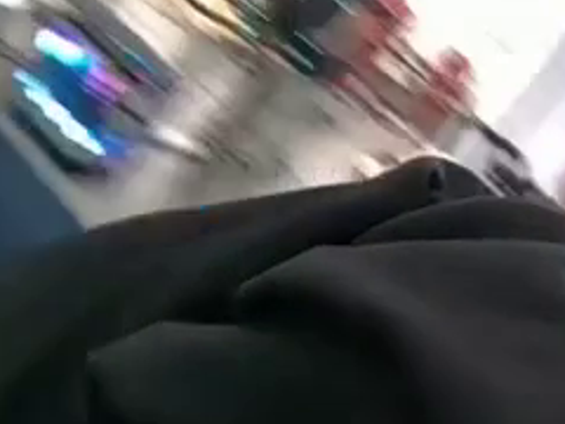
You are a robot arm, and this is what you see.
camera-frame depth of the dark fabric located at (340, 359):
7.6 cm
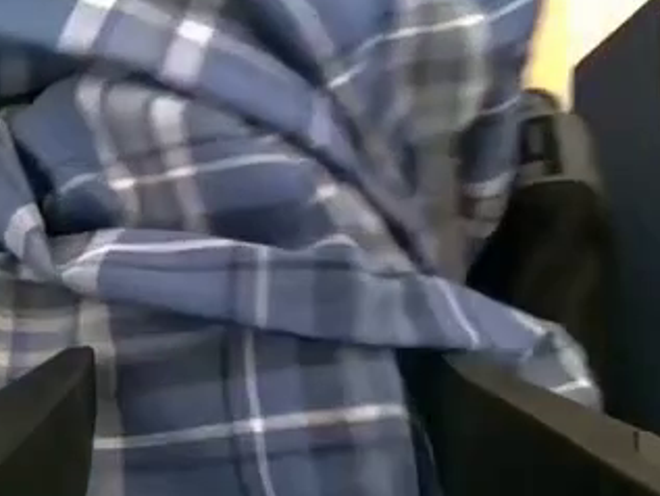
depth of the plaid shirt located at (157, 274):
10.6 cm
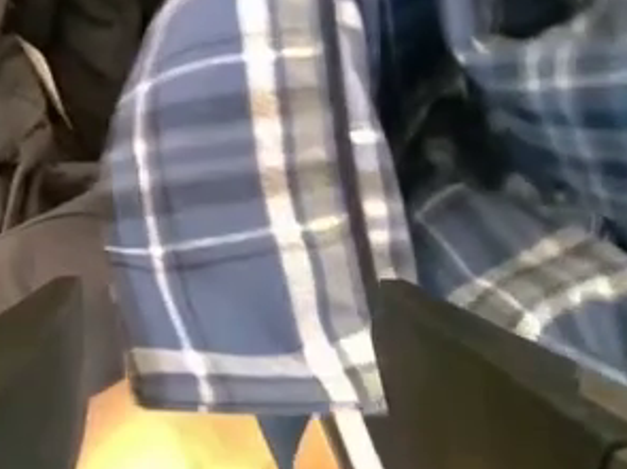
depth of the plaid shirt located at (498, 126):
18.2 cm
